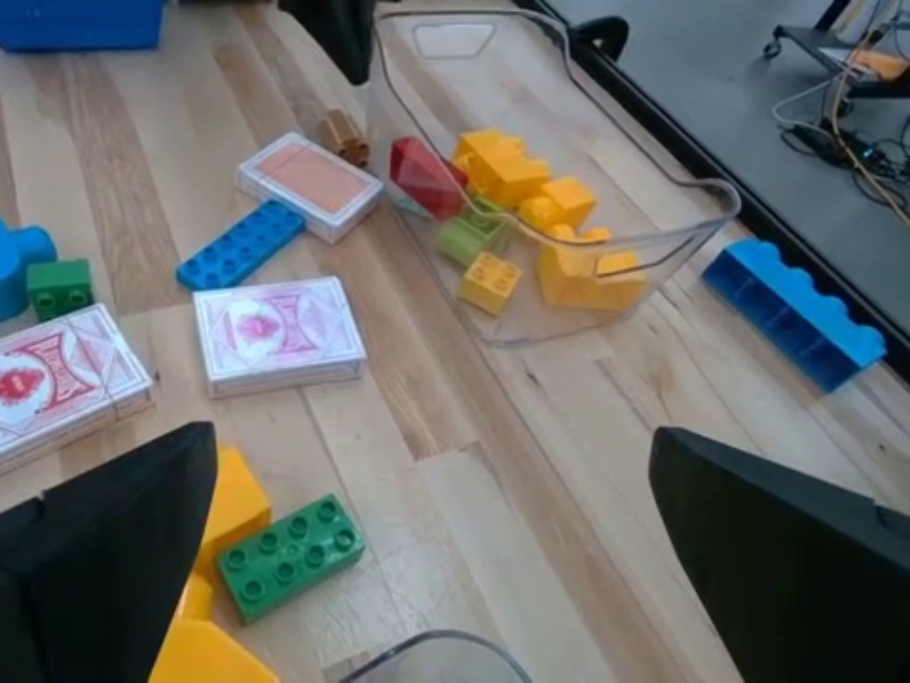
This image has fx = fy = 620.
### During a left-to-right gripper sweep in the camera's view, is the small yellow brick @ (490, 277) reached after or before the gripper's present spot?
after

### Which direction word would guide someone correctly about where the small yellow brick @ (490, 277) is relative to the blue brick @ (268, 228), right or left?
right

